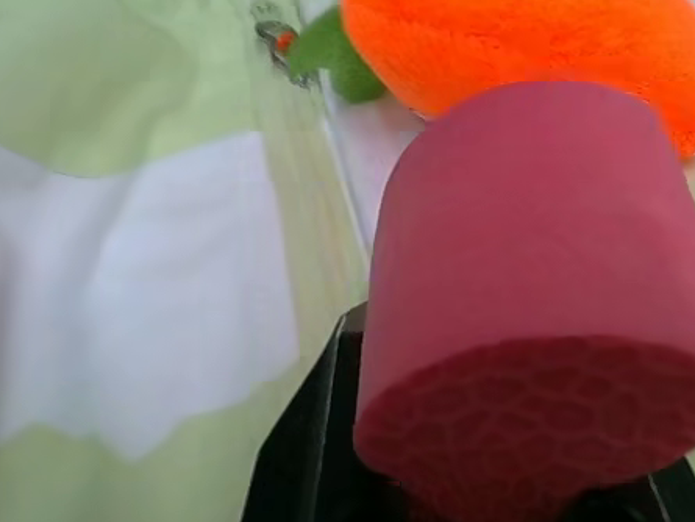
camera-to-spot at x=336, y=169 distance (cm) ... 17
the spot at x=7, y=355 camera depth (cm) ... 13
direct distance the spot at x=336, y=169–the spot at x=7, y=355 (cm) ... 9
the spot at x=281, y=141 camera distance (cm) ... 19
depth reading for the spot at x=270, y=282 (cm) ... 15
